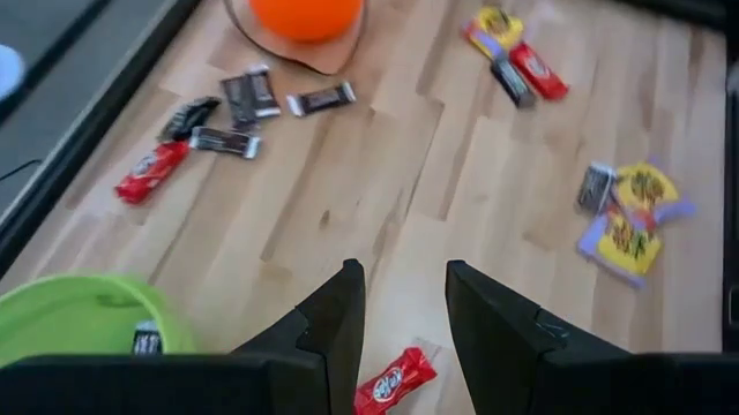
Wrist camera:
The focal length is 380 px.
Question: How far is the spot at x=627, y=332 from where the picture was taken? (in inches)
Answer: Roughly 15.5 inches.

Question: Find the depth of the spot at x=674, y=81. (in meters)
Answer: It's about 0.518 meters away.

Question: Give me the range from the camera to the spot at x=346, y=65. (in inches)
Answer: Approximately 19.3 inches.

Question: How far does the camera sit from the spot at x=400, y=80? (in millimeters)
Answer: 487 millimeters, roughly.

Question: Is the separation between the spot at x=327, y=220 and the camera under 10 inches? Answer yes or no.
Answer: no

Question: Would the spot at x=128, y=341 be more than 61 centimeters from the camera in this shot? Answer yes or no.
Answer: no

